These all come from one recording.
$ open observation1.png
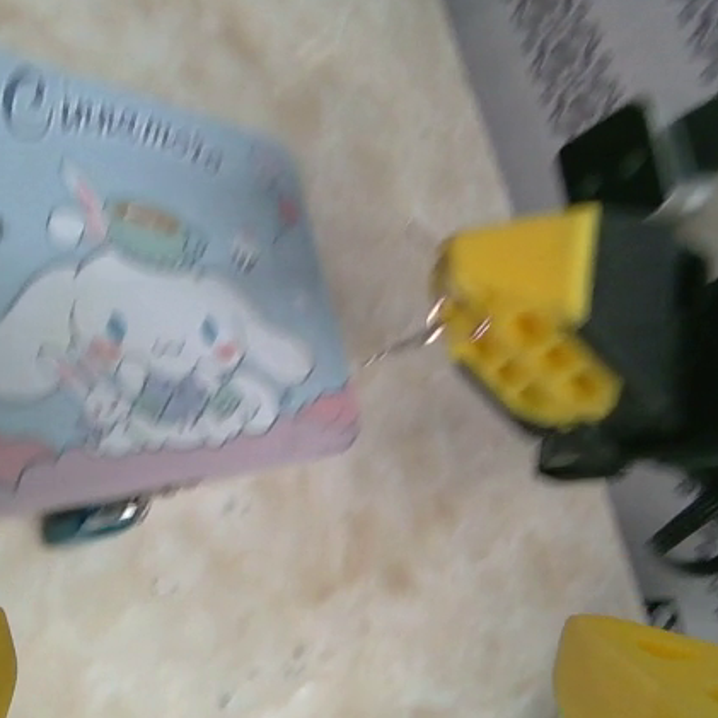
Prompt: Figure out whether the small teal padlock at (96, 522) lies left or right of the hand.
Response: left

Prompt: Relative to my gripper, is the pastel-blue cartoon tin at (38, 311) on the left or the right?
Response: left

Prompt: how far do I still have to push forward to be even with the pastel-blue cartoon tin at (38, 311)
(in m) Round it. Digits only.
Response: 0.10

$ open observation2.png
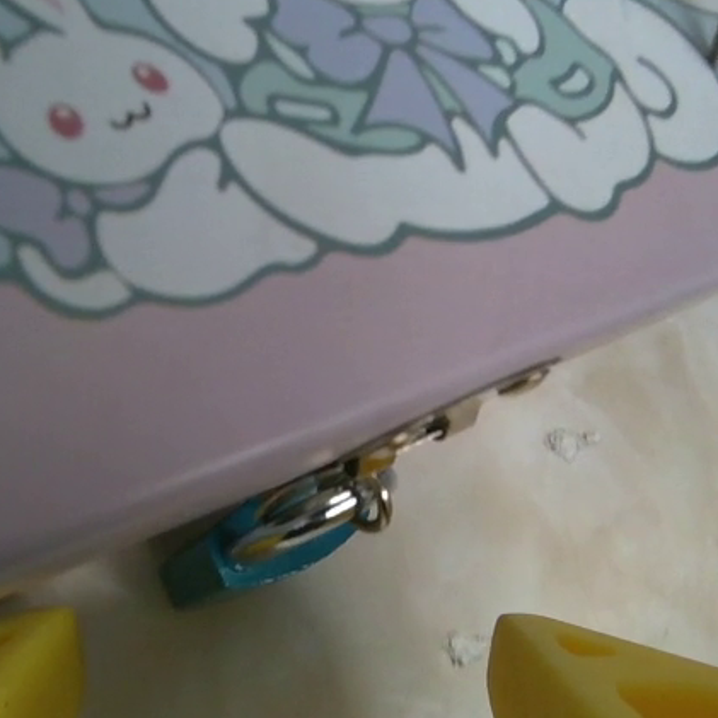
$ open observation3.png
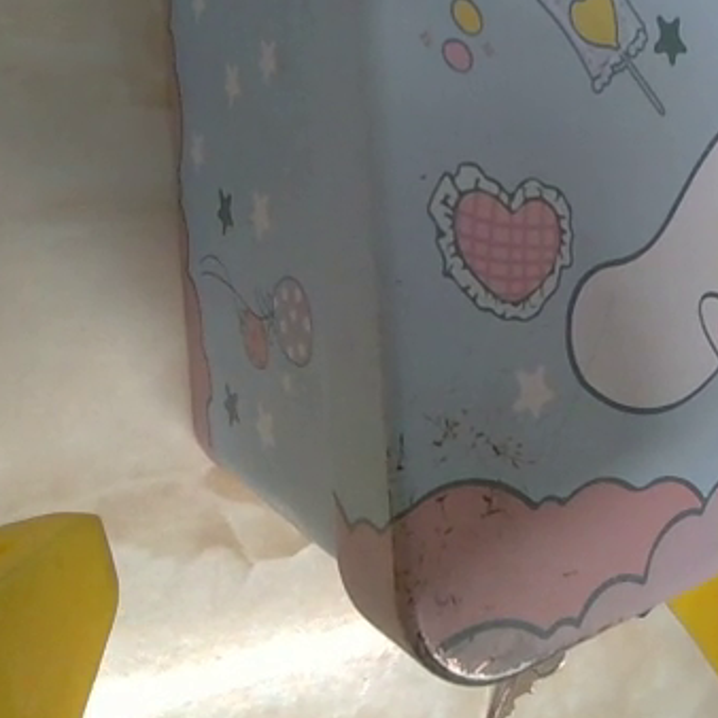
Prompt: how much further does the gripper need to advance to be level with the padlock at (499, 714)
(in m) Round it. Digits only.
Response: 0.06

